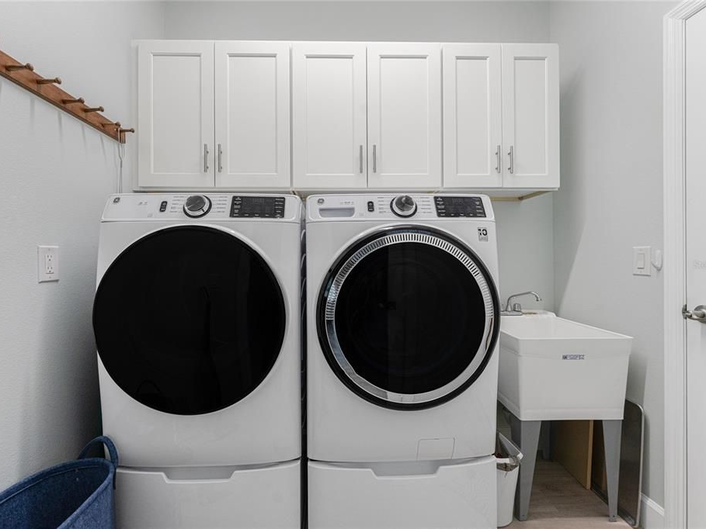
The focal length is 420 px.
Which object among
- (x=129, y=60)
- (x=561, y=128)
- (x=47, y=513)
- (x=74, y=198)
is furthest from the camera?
(x=561, y=128)

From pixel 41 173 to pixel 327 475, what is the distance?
135 centimetres

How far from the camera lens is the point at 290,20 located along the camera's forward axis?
2495mm

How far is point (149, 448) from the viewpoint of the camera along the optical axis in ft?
4.25

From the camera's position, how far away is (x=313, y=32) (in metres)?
2.51

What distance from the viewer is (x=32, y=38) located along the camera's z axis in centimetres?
132

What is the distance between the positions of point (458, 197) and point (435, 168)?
0.72m

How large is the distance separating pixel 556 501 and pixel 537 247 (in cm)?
138

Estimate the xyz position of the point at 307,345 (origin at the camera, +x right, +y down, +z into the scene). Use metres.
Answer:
(-0.15, 0.26, 1.35)

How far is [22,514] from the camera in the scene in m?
1.15

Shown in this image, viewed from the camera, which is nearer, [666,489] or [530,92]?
[666,489]

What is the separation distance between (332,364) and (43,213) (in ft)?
3.49

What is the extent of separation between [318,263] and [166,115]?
1301 millimetres

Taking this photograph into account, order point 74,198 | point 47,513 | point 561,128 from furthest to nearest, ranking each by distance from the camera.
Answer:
point 561,128 > point 74,198 > point 47,513

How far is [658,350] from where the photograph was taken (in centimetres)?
176

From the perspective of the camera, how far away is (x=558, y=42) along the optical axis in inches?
99.4

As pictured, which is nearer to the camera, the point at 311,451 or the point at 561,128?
the point at 311,451

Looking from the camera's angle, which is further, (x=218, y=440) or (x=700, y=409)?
(x=700, y=409)

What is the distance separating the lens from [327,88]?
6.85ft

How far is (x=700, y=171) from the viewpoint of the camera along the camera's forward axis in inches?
62.0

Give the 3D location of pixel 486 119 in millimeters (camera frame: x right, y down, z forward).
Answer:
(677, -736, 2138)

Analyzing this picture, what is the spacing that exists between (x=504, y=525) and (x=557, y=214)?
67.5 inches

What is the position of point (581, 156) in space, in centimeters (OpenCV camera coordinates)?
(123, -59, 229)
